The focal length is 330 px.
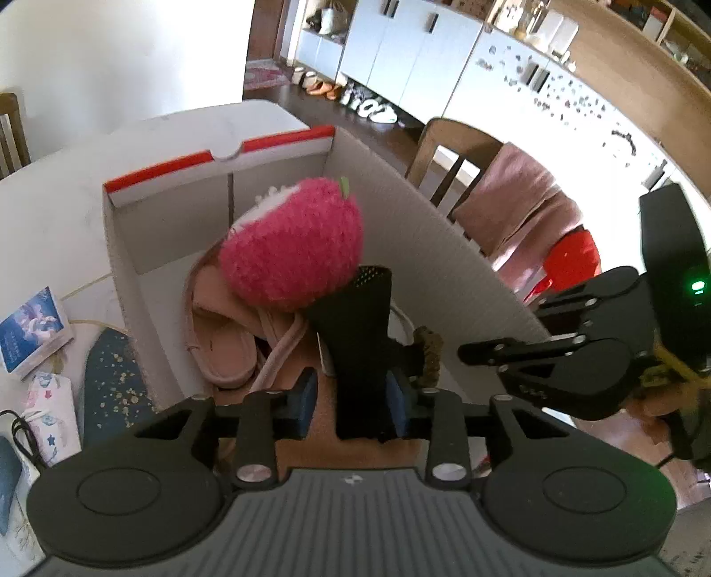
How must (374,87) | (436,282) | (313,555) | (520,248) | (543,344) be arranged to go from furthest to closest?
1. (374,87)
2. (520,248)
3. (436,282)
4. (543,344)
5. (313,555)

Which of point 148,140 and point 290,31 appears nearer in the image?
point 148,140

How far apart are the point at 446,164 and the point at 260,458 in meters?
2.022

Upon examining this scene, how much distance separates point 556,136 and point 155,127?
67.17 inches

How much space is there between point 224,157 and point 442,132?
0.520 m

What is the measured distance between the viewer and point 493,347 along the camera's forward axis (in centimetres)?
21.2

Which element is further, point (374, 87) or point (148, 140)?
point (374, 87)

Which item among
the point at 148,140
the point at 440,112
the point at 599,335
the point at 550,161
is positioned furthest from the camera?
the point at 440,112

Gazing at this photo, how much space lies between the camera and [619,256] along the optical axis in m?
1.300

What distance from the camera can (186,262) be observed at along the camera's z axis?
0.278 metres

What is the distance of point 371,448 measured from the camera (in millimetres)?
167

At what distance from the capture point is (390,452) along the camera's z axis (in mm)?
171

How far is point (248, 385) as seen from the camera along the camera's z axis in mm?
200

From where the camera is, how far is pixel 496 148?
0.574m

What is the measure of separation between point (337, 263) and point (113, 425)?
207 mm

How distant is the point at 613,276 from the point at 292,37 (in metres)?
3.092

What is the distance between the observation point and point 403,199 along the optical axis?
255 mm

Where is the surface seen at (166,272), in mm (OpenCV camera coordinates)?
(-169, -20, 267)

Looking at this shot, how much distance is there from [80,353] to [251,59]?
3.102m

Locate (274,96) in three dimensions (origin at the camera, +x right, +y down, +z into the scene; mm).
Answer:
(-570, -1439, 2057)

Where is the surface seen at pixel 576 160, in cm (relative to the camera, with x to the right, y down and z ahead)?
(111.8, -67.2, 128.1)

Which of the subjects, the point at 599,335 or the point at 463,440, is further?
the point at 599,335

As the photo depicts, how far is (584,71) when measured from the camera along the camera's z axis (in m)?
1.178
